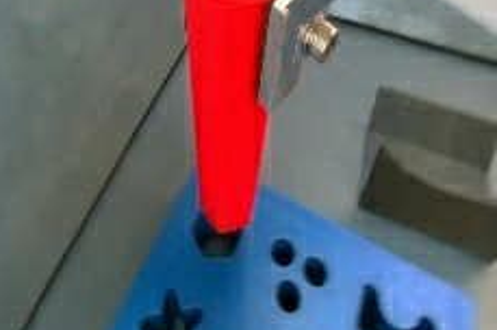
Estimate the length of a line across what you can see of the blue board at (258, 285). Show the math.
Actual size: about 23.4 cm
Endpoints: (133, 285), (445, 285)
Apparent size = 445 - 133 = 312 px
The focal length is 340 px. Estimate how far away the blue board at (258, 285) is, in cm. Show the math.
Depth = focal length * actual size / apparent size = 340 * 23.4 / 312 = 25.5 cm
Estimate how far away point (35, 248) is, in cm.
30.5
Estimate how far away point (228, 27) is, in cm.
12.0
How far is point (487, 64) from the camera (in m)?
0.438
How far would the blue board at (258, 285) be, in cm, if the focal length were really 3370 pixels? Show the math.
Depth = focal length * actual size / apparent size = 3370 * 23.4 / 312 = 252.8 cm
